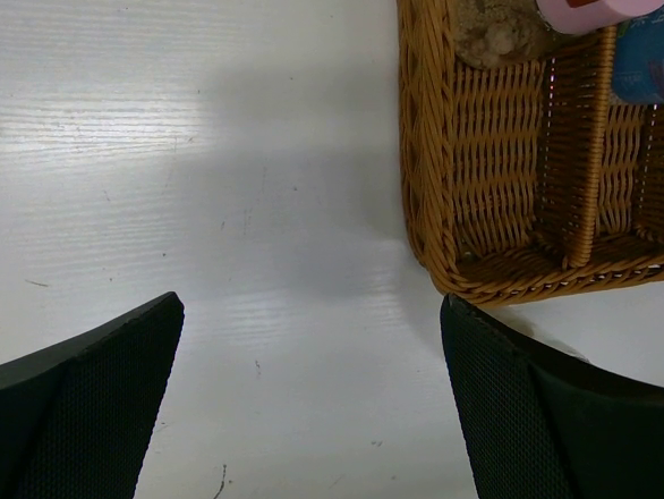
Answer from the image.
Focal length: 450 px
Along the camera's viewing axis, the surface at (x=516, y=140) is 12 in out.
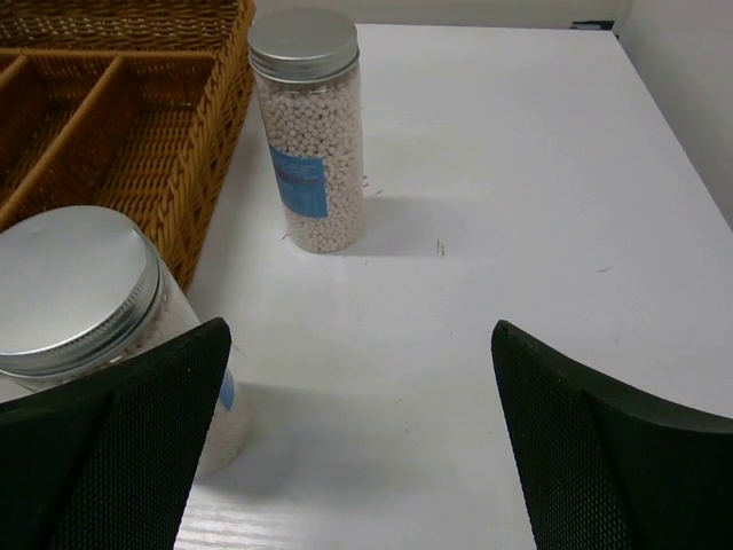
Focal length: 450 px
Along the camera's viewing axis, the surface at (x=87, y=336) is 5 in out.
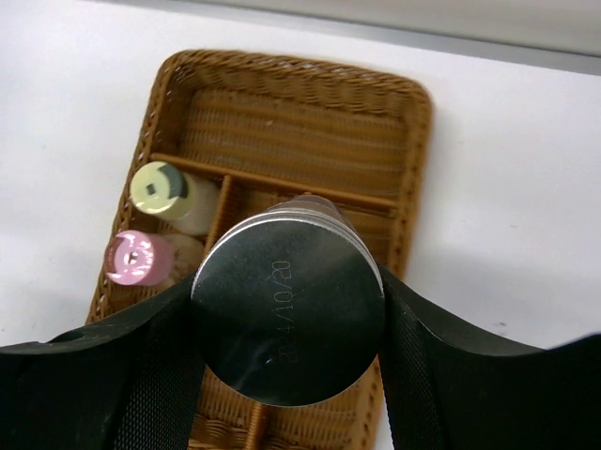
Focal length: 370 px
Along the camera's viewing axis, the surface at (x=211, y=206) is 15 in out.
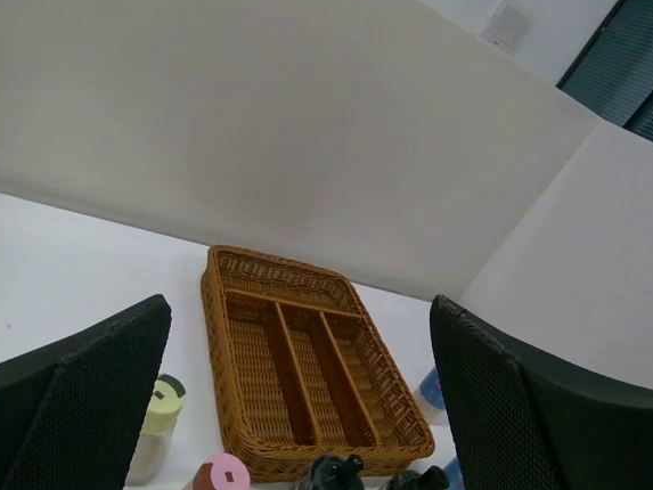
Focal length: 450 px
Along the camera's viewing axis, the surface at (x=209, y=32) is 27 in out.
